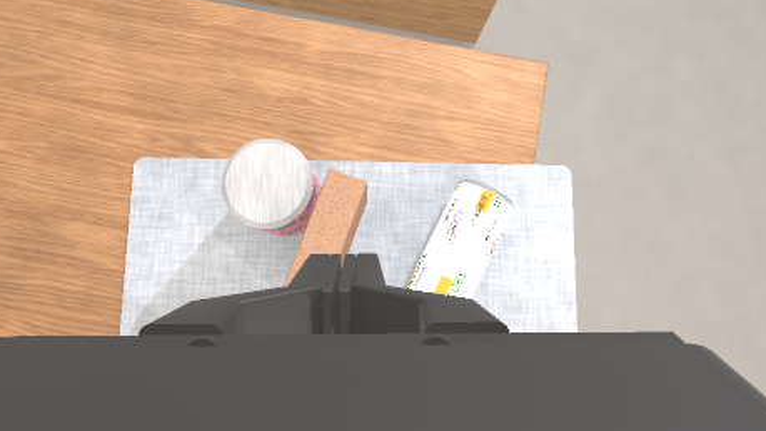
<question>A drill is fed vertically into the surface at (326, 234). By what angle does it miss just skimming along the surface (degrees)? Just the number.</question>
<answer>90</answer>
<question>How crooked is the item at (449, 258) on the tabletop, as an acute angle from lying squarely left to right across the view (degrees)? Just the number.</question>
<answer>63</answer>
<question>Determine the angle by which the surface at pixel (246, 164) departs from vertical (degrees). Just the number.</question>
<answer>90</answer>
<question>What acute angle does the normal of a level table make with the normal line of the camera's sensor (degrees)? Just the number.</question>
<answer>5</answer>
